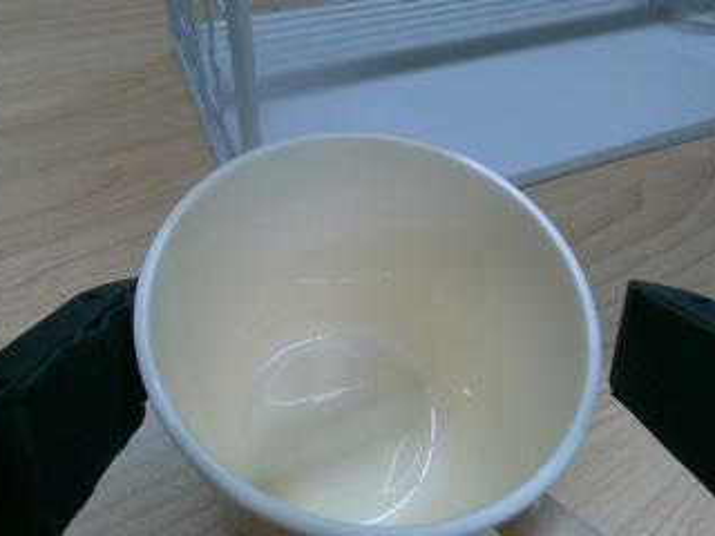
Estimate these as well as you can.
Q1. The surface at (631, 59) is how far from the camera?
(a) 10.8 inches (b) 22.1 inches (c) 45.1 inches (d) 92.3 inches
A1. a

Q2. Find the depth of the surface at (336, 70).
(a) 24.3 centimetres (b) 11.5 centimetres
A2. a

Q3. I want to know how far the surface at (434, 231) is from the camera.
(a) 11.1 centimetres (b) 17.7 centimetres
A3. a

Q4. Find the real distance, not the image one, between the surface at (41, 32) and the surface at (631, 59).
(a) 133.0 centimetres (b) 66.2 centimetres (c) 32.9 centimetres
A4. c

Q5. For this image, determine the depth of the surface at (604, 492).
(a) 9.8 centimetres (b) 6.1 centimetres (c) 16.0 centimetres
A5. c

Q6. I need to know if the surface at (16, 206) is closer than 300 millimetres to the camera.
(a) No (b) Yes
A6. b

